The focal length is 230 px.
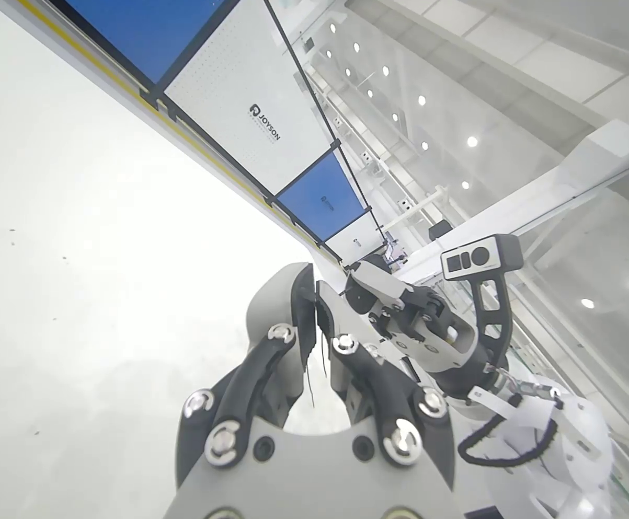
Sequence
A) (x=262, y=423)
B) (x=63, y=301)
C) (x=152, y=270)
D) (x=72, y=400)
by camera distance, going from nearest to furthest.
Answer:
(x=262, y=423) → (x=72, y=400) → (x=63, y=301) → (x=152, y=270)

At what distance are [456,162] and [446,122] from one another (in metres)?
0.67

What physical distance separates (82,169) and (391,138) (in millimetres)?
5749

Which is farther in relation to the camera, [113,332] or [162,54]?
[162,54]

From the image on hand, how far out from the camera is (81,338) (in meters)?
0.14

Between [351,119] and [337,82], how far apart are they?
95.3 cm

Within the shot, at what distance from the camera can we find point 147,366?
170 millimetres

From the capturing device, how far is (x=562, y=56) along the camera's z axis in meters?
2.57

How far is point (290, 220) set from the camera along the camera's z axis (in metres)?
2.54

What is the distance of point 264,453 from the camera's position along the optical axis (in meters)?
0.06

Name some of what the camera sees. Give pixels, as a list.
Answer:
- thin black zip tie (310, 389)

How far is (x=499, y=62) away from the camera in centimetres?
287.3

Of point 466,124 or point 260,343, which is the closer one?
point 260,343

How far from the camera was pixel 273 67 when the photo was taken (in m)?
1.50

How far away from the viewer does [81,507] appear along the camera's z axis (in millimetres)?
106

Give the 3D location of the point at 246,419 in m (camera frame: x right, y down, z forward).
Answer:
(-0.019, 0.044, 0.061)

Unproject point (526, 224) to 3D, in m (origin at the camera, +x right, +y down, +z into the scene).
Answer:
(2.287, -0.372, 2.565)

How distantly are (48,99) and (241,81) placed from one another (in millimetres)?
1606
